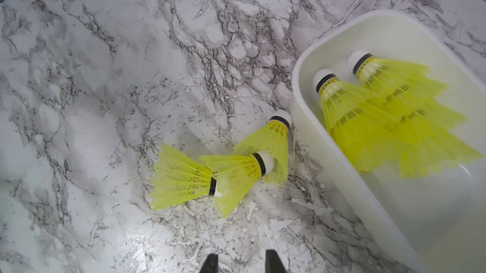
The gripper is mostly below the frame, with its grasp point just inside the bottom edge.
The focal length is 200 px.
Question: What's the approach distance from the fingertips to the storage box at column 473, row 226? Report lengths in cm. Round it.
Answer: 11 centimeters

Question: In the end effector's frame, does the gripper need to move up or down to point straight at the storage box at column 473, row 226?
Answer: Down

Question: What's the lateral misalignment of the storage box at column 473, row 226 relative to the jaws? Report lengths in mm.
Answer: Right: 260 millimeters

